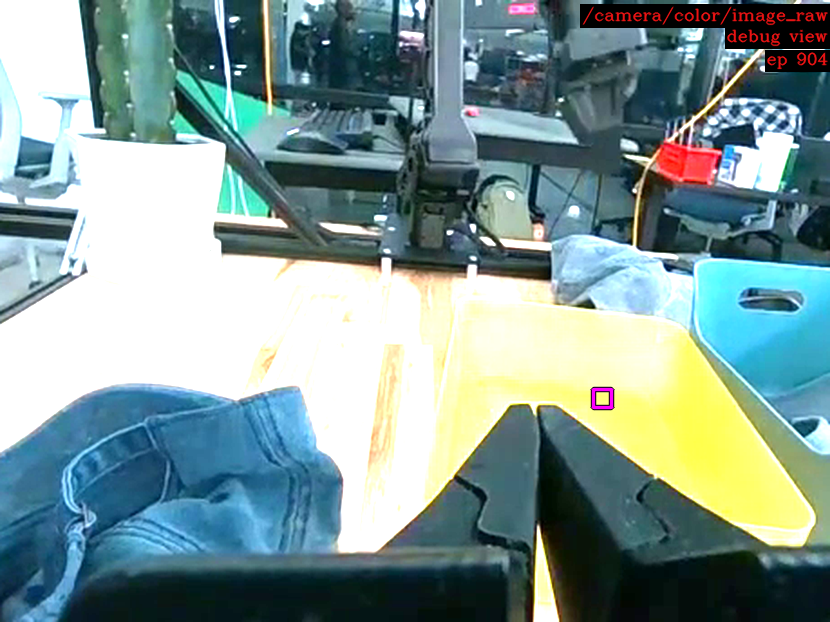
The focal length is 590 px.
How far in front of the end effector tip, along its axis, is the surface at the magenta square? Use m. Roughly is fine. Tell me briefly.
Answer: Approximately 0.35 metres.
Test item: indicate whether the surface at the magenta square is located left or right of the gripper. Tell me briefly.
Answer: right
